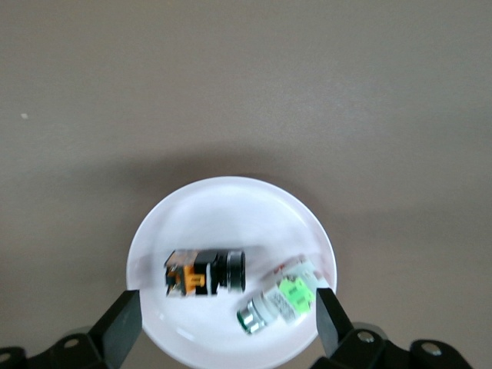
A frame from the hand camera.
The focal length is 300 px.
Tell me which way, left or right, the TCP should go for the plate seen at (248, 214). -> Right.
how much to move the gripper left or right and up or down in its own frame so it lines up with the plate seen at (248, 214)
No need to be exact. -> 1 cm to the right, 2 cm up.
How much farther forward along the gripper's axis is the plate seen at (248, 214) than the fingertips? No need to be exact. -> 11 cm.
